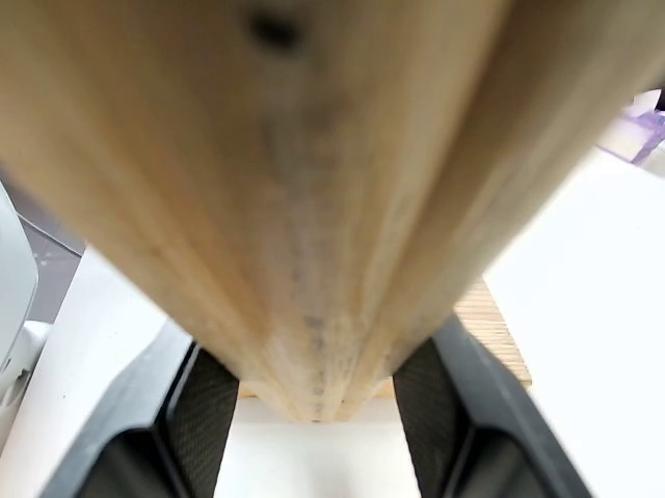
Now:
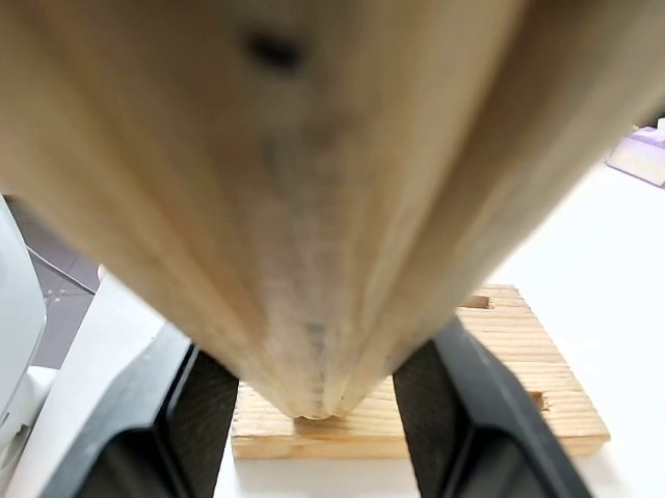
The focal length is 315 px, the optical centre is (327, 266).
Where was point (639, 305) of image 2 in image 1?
[587, 274]
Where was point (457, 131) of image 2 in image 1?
moved
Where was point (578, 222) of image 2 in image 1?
hidden
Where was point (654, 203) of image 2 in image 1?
[623, 179]
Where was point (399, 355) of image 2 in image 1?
on the gripper
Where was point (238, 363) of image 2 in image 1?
on the gripper
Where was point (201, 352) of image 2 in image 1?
on the gripper
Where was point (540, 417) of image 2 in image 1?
on the gripper
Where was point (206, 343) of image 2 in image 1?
on the gripper
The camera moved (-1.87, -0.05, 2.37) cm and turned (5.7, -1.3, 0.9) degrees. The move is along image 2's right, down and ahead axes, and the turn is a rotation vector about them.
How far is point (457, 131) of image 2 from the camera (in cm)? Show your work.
Same point in image 1: it moved, so can't triangulate
Depth ≈ 3.7 cm
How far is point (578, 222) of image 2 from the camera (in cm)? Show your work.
Same point in image 1: hidden, so can't triangulate
Depth ≈ 41.3 cm
